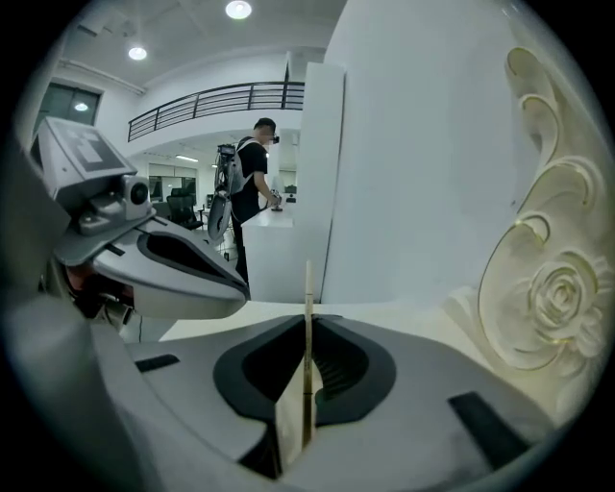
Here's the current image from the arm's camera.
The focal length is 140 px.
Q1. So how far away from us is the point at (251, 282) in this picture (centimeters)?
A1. About 108.8cm

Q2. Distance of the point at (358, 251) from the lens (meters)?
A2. About 0.516m

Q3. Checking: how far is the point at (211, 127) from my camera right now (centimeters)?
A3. About 245.7cm

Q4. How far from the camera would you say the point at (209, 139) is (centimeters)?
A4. About 287.7cm

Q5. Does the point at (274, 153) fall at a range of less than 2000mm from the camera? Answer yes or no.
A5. No

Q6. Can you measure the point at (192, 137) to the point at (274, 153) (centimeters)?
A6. About 228.3cm

